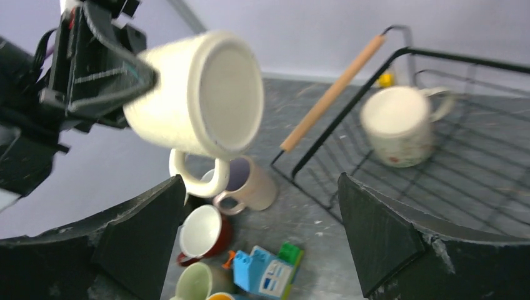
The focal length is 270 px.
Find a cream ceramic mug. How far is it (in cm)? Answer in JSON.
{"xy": [398, 115], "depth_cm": 42.2}
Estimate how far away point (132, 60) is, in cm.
20.6
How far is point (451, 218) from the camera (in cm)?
43.0
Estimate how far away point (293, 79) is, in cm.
80.7
